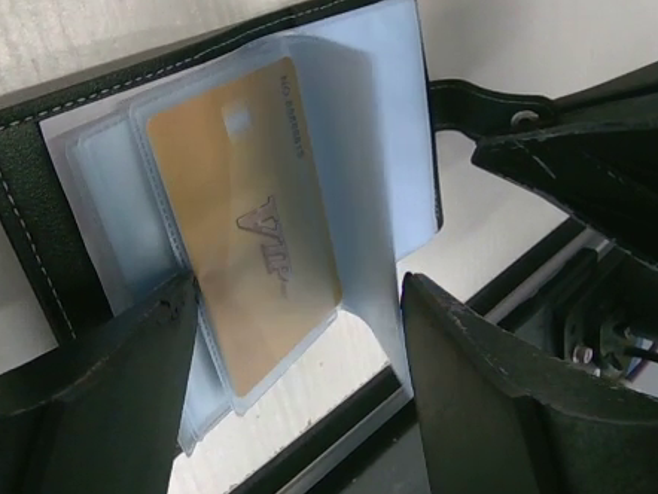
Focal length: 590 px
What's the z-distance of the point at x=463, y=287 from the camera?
28.1 centimeters
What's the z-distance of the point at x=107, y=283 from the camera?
13.9 centimeters
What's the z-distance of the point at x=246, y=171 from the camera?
15.6 centimeters
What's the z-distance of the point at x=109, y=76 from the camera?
13.3 centimeters
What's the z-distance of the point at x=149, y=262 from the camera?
14.3 centimeters
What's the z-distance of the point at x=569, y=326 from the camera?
35.8 centimeters
